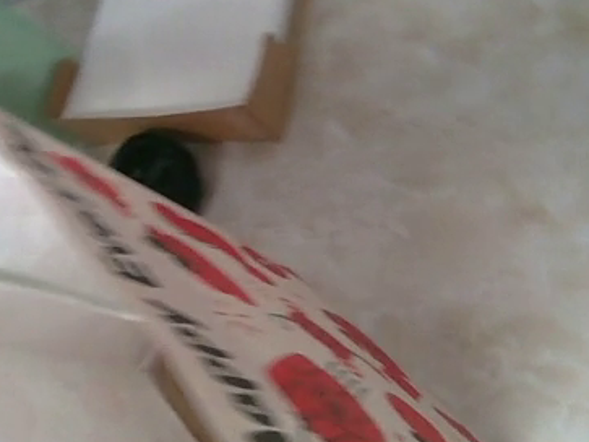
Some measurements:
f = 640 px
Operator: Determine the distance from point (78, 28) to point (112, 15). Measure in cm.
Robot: 10.1 cm
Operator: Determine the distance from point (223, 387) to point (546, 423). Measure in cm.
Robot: 25.6 cm
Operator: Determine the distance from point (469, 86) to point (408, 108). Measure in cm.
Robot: 4.5 cm
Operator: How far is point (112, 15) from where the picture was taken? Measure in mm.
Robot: 573 mm
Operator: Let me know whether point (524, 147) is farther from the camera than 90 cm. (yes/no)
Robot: no
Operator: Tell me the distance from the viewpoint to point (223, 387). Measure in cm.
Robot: 16.4 cm
